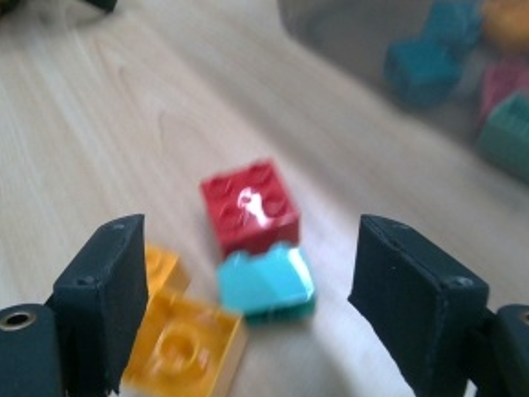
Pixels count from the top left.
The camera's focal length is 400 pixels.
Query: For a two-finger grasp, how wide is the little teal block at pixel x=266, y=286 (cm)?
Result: 3.1 centimeters
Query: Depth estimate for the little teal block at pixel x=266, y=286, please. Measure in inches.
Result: 5.3 inches
